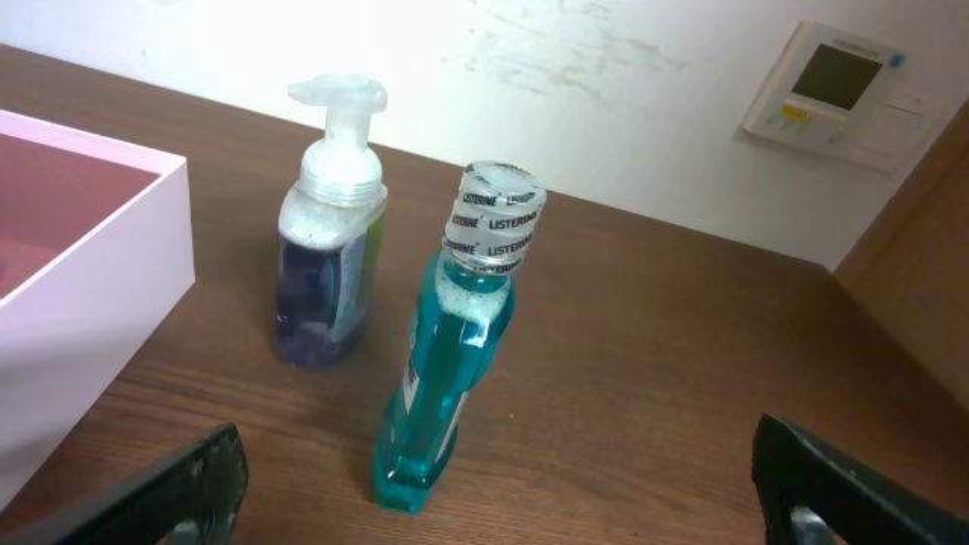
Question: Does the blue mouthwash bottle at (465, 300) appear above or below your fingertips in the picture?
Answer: In the picture, the blue mouthwash bottle at (465, 300) is above the fingertips.

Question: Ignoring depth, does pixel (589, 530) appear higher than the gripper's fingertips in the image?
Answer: No.

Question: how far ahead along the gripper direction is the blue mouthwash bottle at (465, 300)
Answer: It's 92 mm.

